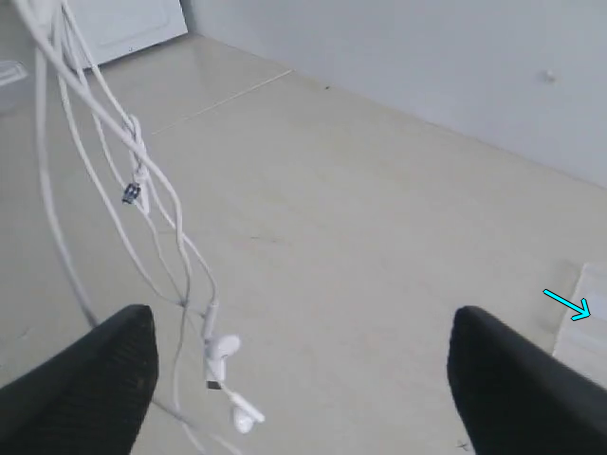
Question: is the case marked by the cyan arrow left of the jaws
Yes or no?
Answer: No

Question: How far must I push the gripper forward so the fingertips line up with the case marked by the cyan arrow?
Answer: The forward distance from the fingertips along the gripper's pointing direction to the case marked by the cyan arrow is 281 millimeters.

